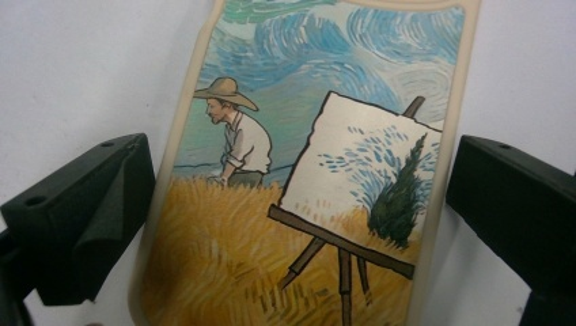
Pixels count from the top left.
So how far away from us is the spot at (x=341, y=16) in this picture?
3.6 inches
Less than 2.2 inches from the camera: is that where the spot at (x=453, y=298) is? (yes/no)
no
What's the range from the camera to the spot at (x=44, y=78)?
3.8 inches
Using depth, how far is the spot at (x=341, y=16) from the spot at (x=182, y=148)?
2.5 inches
Along the viewing direction, how far away is the spot at (x=182, y=148)?
3.3 inches
How far from the spot at (x=453, y=298) is the spot at (x=379, y=93)?
2.7 inches
Measure the spot at (x=273, y=83) to the spot at (x=148, y=22), straight line.
2.0 inches
